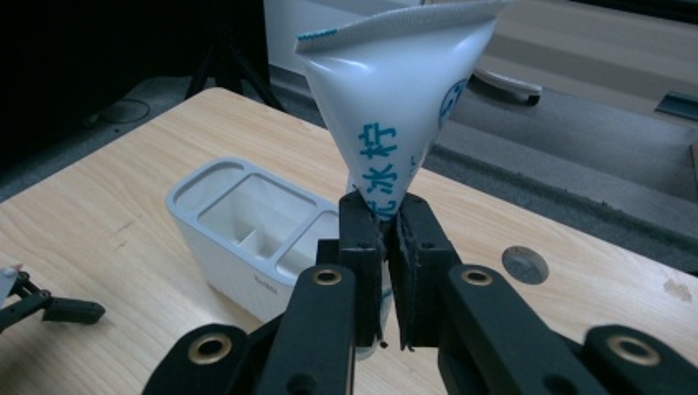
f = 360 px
I need to know which is nearer the camera, the spot at (311, 303) or the spot at (173, 116). Tell me briefly. Answer: The spot at (311, 303), by the look of it.
What is the direct line distance between the spot at (102, 213) and the spot at (609, 94)? Round it. Answer in a sentence. Answer: It comes to 140 cm.
In this picture, how far from the camera is the spot at (609, 94)? Round it. Answer in a sentence. Answer: I'd say 115 cm.
How far does the camera sit from the spot at (102, 213)? Round it. Answer in a sentence. Answer: It's about 41 cm away.
Distance between the spot at (229, 140) and the spot at (311, 303) please
Round it. Tell me briefly. Answer: Somewhere around 49 cm.
How much is the distance from the spot at (446, 32) to the spot at (173, 116)? Round it. Answer in a sentence. Answer: They're about 57 cm apart.
depth of the spot at (311, 211)
Round it. Tell me briefly. Answer: Close to 29 cm.
